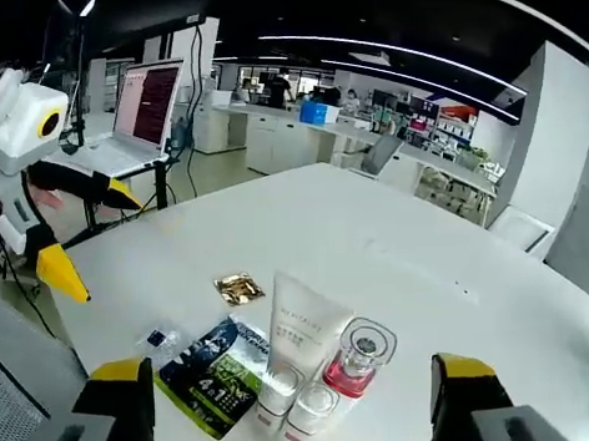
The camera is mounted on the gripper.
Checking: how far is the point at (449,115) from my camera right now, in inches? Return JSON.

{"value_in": 186.1}

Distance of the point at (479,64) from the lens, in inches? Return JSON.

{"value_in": 122.6}

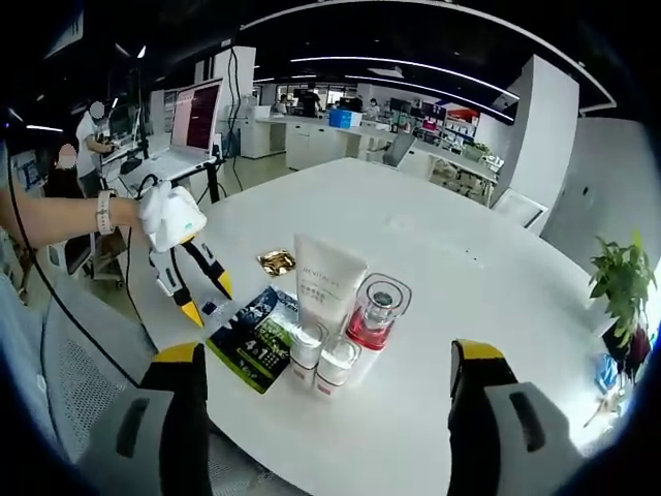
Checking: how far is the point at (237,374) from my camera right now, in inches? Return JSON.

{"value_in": 8.8}

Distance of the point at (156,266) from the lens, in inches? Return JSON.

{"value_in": 8.4}

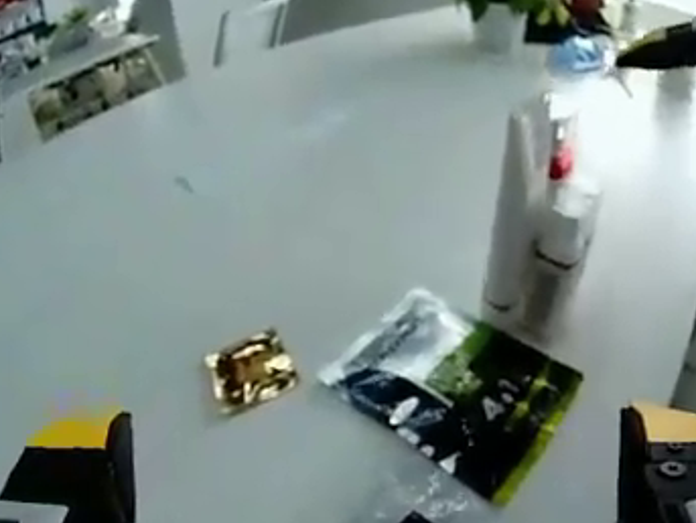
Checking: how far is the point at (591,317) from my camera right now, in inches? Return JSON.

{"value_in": 12.4}

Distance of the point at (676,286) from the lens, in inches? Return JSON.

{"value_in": 12.5}

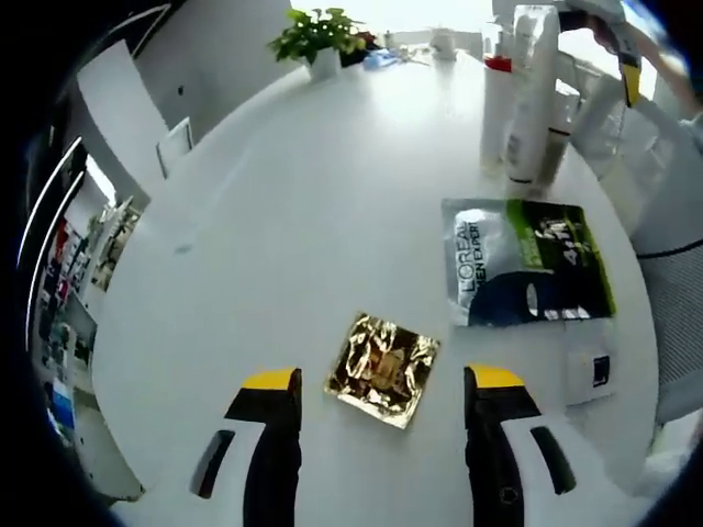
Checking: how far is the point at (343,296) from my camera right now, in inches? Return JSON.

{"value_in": 7.0}

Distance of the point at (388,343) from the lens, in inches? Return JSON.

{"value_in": 6.0}

